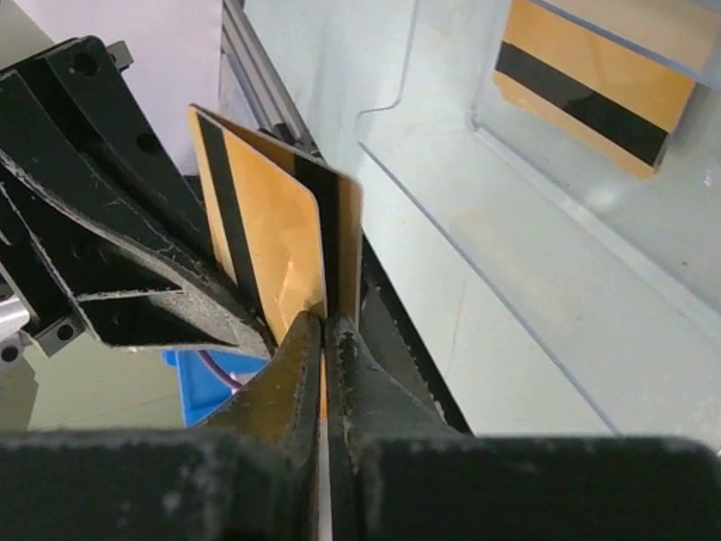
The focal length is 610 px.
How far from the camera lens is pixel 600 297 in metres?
0.252

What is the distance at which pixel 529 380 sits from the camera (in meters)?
0.307

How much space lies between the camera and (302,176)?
4.99 inches

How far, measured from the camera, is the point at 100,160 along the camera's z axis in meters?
0.196

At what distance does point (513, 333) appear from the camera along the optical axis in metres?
0.311

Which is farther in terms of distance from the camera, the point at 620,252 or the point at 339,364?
the point at 620,252

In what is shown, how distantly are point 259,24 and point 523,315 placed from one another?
16.52 inches

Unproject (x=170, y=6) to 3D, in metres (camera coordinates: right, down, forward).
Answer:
(-0.211, -0.293, 0.647)

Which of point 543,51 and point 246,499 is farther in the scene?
point 543,51

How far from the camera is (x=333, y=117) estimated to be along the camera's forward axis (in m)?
0.458

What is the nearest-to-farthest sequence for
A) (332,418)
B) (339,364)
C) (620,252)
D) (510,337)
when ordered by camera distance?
(332,418)
(339,364)
(620,252)
(510,337)

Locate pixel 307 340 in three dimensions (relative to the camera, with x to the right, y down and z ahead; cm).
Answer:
(-1.1, 1.4, 11.9)

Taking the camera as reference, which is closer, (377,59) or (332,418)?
(332,418)

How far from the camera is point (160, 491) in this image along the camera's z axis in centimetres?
3.2

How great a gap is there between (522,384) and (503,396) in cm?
2.0

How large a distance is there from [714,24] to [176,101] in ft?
2.236

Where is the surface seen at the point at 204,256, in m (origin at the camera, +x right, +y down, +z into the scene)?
(-0.050, -0.004, 0.190)

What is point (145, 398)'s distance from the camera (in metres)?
1.791

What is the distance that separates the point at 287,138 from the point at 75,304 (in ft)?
1.174

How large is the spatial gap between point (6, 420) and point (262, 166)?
857mm

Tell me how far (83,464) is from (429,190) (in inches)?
13.08

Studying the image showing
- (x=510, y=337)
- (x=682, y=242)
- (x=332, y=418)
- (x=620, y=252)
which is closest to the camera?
(x=332, y=418)

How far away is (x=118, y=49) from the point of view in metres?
0.215
